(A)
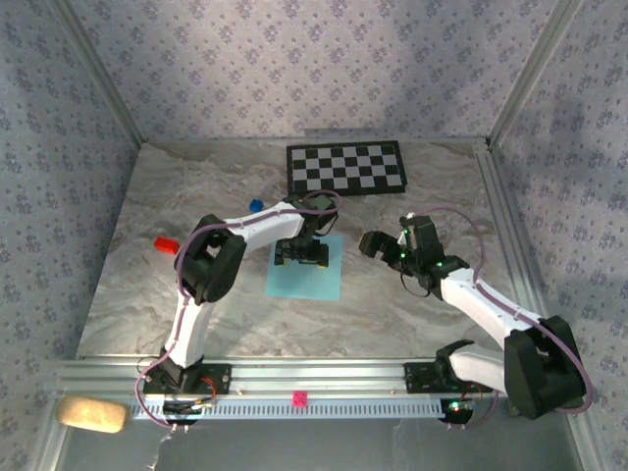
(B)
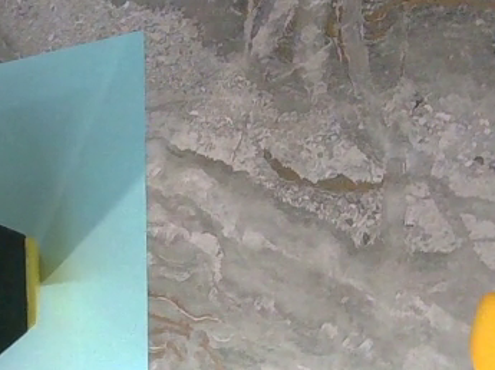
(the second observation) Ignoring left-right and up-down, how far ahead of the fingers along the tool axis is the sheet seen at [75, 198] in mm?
132
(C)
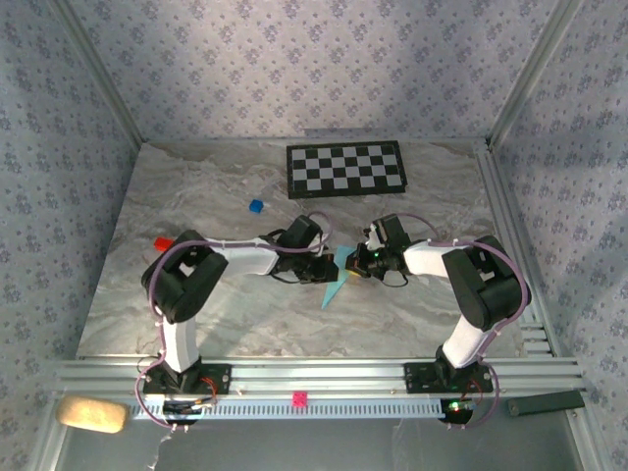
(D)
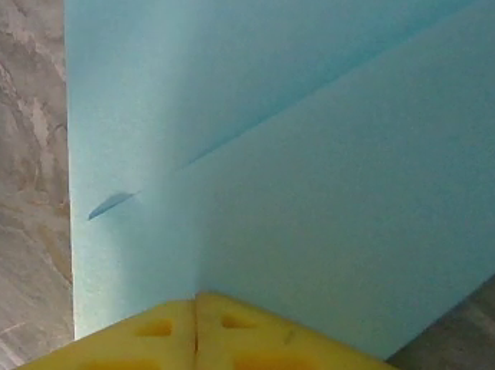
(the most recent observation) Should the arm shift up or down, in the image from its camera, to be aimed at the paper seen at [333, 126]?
up
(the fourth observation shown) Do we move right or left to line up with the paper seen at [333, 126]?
right
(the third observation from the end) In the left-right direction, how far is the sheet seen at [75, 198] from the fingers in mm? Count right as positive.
-50
